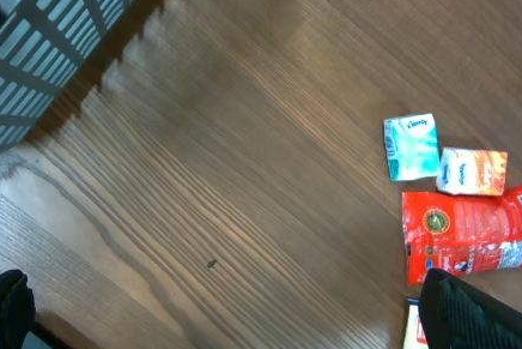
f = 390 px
Judging by the image, how wide do you think the teal pack at 408,130 is? [centimeters]
5.5 centimeters
Tell me how far into the scene the teal pack at 408,130 sits, measured from the camera. [centimeters]
The depth is 43.8 centimeters.
The red bag at 467,232 is how far from the camera? [centimeters]
Around 44.6 centimeters.
